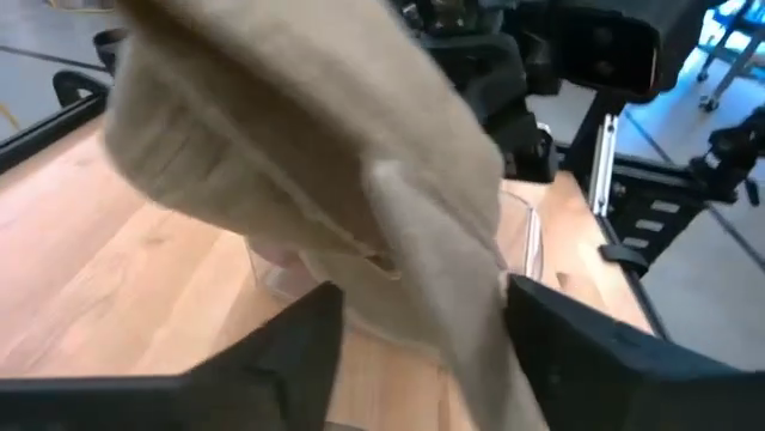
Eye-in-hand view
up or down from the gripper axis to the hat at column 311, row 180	up
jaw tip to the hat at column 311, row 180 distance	4 cm
